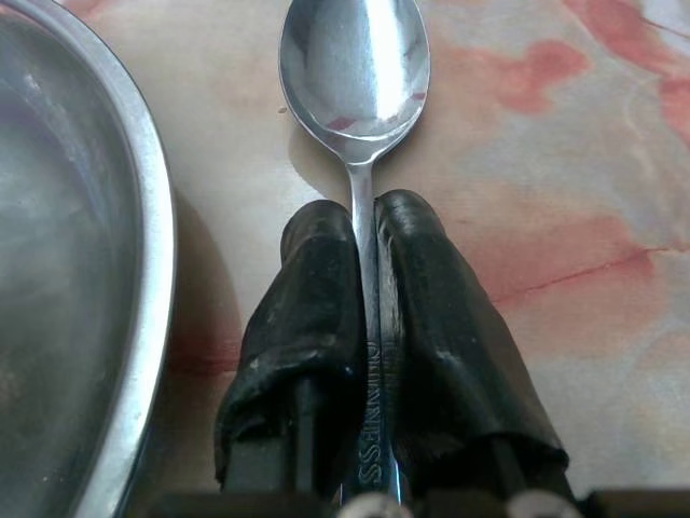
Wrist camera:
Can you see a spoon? Yep.
